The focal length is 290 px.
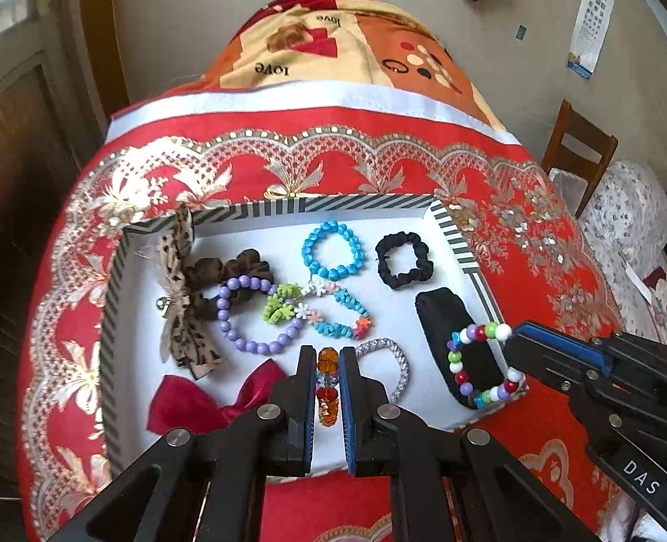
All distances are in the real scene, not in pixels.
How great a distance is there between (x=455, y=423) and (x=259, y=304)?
0.20 m

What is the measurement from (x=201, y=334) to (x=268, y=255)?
3.96 inches

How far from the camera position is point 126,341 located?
0.19 metres

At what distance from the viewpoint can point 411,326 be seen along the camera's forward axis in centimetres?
25.1

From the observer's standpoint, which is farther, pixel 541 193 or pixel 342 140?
pixel 541 193

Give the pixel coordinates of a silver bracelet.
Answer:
(393, 361)

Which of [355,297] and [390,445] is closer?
[390,445]

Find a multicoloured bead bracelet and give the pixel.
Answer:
(477, 361)

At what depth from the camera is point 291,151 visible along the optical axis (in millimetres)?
328

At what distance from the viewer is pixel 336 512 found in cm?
15.9

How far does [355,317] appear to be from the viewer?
248mm

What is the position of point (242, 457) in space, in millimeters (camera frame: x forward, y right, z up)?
(58, -22, -45)

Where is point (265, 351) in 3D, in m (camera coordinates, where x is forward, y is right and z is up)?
(0.214, -0.052, -0.061)

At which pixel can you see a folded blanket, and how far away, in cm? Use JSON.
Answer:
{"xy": [343, 47], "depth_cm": 38.4}

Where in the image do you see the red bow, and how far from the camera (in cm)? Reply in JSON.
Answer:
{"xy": [206, 404], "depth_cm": 17.1}

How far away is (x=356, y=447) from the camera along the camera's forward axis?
0.219 feet

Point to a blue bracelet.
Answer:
[333,256]

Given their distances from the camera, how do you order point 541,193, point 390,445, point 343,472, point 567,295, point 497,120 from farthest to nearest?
point 497,120
point 541,193
point 567,295
point 343,472
point 390,445

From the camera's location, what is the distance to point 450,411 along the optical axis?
21.2 cm

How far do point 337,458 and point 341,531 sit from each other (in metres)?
0.06

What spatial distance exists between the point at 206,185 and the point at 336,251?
169 mm

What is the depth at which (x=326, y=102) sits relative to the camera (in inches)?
13.86

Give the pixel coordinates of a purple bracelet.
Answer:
[253,314]
